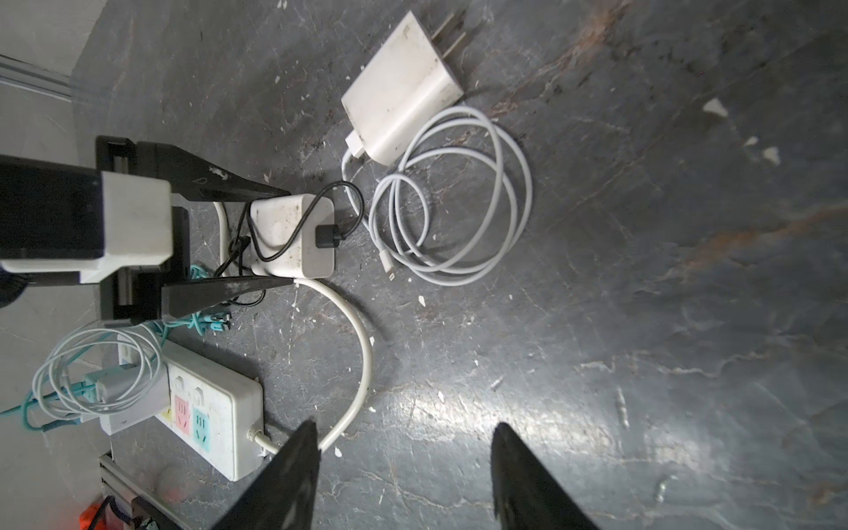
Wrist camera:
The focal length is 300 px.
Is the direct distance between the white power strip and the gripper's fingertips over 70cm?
Nope.
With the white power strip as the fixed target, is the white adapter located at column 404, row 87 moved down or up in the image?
Down.
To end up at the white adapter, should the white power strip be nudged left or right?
Right.
